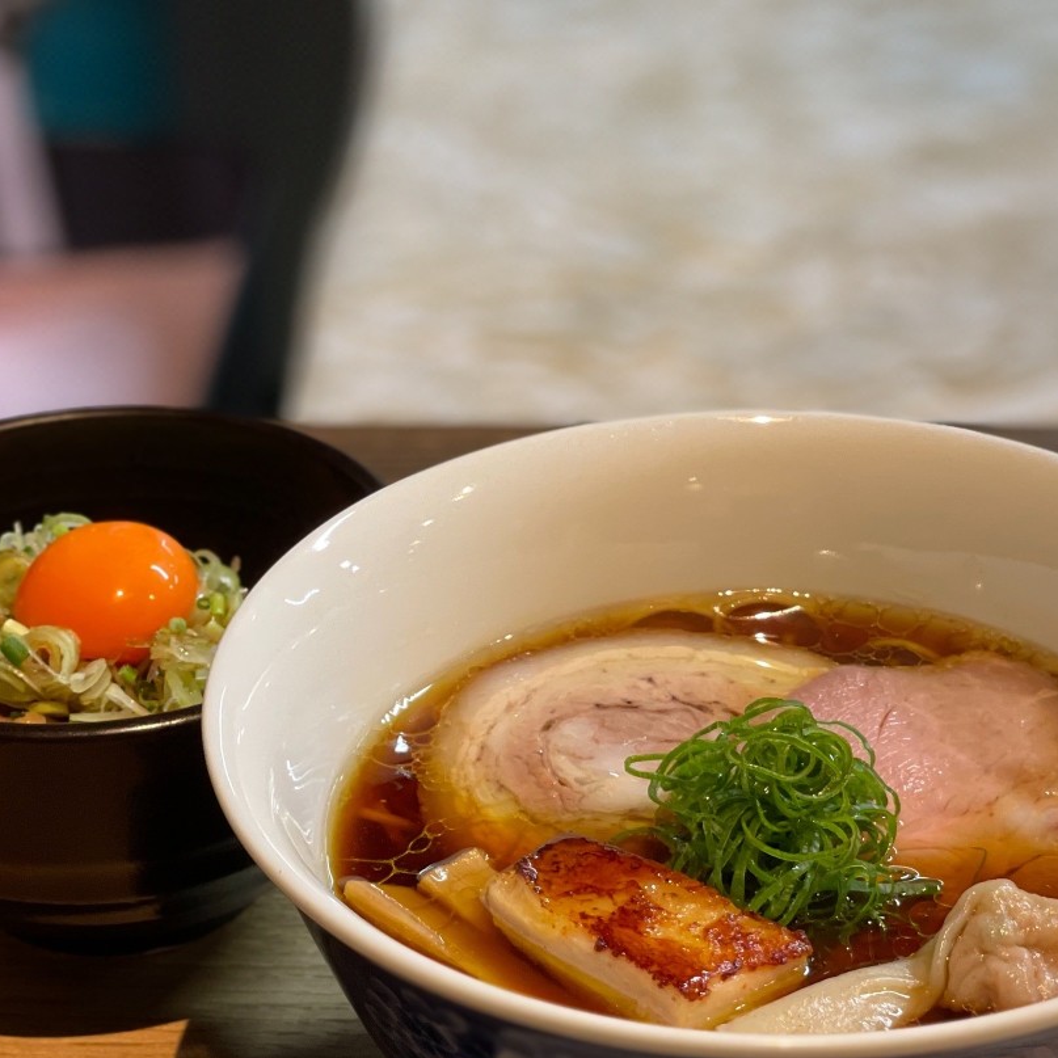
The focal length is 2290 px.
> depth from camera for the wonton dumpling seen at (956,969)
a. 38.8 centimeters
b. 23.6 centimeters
a
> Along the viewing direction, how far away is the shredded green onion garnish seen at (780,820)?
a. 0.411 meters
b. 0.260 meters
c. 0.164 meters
a
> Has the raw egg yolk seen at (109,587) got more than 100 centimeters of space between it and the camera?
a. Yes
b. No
b
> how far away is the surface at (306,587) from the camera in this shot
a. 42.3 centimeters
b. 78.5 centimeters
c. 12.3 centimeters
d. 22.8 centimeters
a
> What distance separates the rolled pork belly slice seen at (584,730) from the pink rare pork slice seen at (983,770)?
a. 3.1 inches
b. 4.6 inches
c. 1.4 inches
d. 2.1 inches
a
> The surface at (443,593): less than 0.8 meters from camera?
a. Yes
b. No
a
